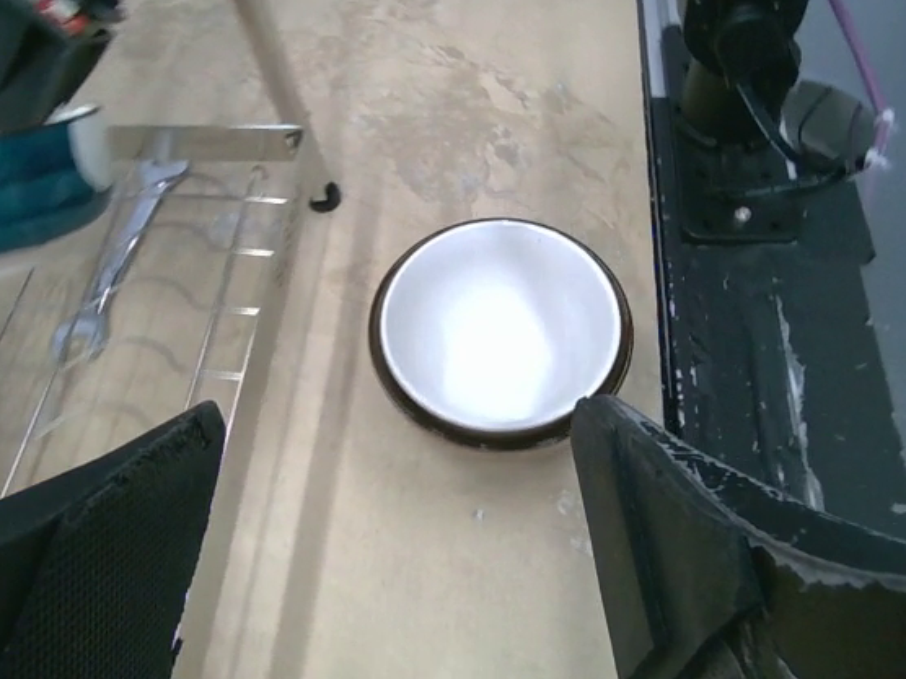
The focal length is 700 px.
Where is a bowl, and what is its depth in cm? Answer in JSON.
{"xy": [501, 323], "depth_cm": 38.9}
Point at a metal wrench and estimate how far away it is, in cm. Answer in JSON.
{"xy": [79, 337], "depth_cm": 43.3}
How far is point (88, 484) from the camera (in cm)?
9.8
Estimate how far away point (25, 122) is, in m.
0.344
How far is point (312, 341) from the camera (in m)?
0.423
